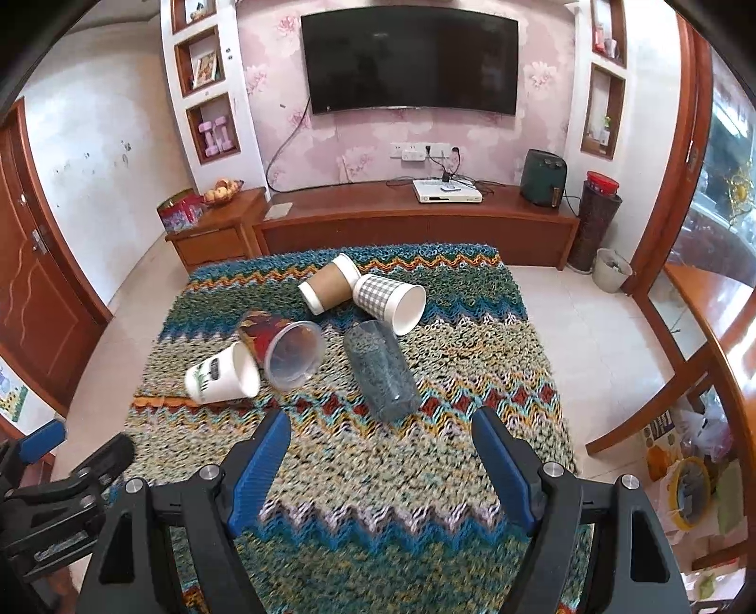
The physical width of the brown sleeved paper cup at (x=331, y=284) comes out to 5.8 cm.
By real-world size, the winner out of the brown sleeved paper cup at (x=331, y=284) and the grey translucent tumbler is the grey translucent tumbler.
The grey translucent tumbler is roughly 5.9 cm across.
The vector from the grey translucent tumbler at (x=381, y=371) to the grey checked paper cup at (x=388, y=300) has a length of 10.1 cm.
